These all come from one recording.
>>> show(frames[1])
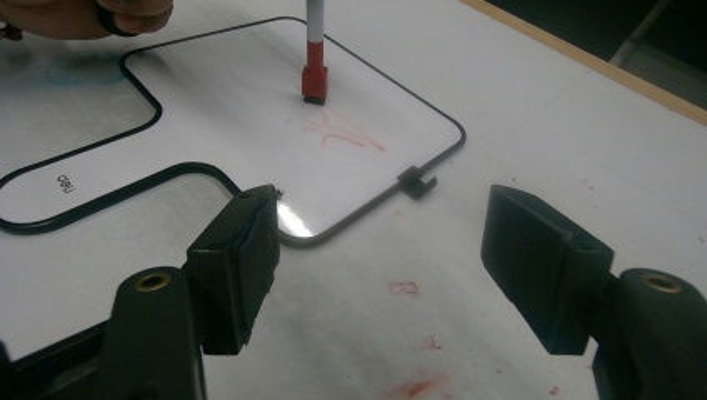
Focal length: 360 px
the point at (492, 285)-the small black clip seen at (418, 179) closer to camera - the point at (492, 285)
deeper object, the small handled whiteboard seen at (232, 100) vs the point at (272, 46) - the point at (272, 46)
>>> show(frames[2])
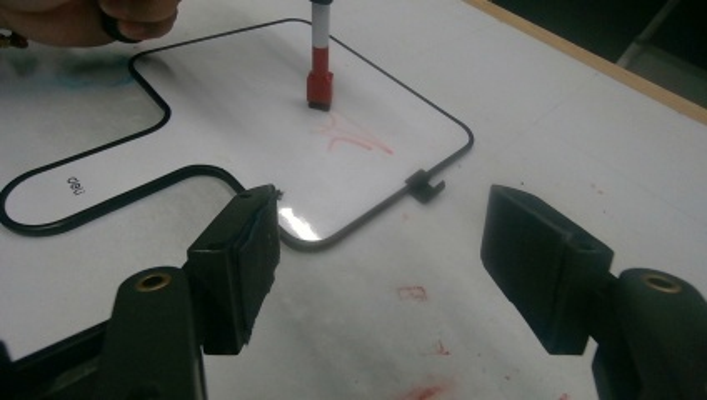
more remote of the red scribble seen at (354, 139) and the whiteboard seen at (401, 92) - the whiteboard
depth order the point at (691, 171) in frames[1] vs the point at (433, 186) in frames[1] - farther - the point at (691, 171) in frames[1]
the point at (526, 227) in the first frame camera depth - 8.2 centimeters
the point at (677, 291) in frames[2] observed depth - 6.2 centimeters
